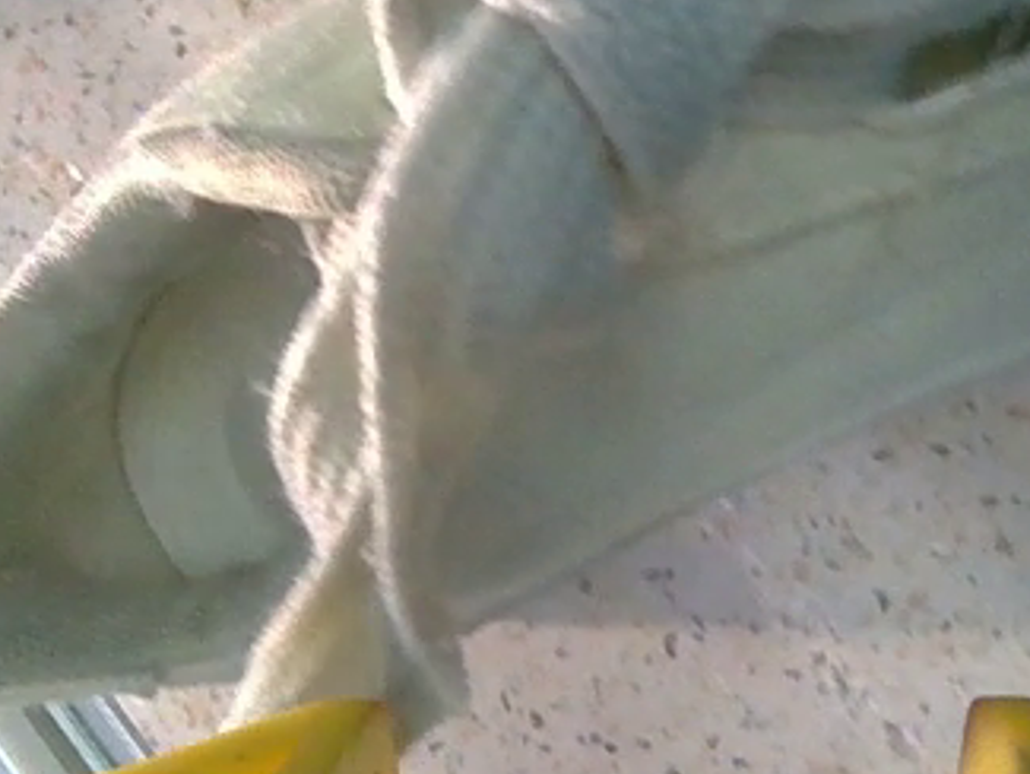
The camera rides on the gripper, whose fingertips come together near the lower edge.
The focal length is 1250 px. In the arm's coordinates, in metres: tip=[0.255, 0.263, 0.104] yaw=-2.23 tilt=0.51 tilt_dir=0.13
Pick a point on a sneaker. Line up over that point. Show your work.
Sneaker: at (907, 258)
Spot straight below the gripper: (909, 473)
Gap right in the picture ≈ 0.010 m
Gap up in the picture ≈ 0.036 m
Picture right, in the arm's axes = (cos(yaw), sin(yaw)) = (cos(-2.23), sin(-2.23)) = (-0.612, -0.790)
Picture up, in the arm's axes = (-sin(yaw), cos(yaw)) = (0.790, -0.612)
Move = gap right × picture right + gap up × picture up = 0.010 × (-0.612, -0.790) + 0.036 × (0.790, -0.612) = (0.022, -0.030) m
Goal = tip + move = (0.255, 0.263) + (0.022, -0.030) = (0.277, 0.233) m
Length of the move = √(0.022² + (-0.030)²) = 0.037 m
Already lined up (within 0.02 m)? 0.037 ≥ 0.02, so no
